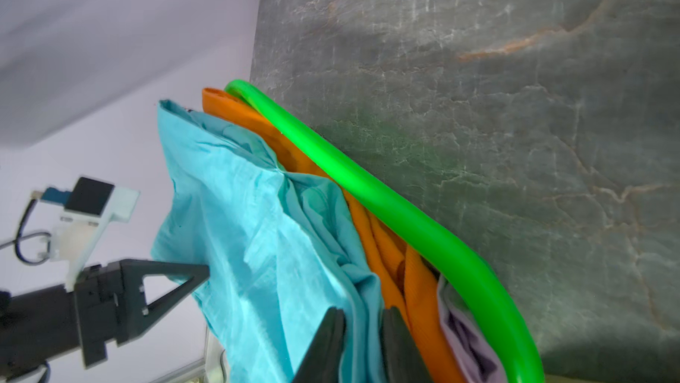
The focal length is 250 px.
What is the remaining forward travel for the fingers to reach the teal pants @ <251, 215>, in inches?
4.8
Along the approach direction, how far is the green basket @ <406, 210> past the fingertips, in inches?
1.9
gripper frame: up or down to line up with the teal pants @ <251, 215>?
down
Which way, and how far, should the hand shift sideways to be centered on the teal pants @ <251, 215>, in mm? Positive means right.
-93
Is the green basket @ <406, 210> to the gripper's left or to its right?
right
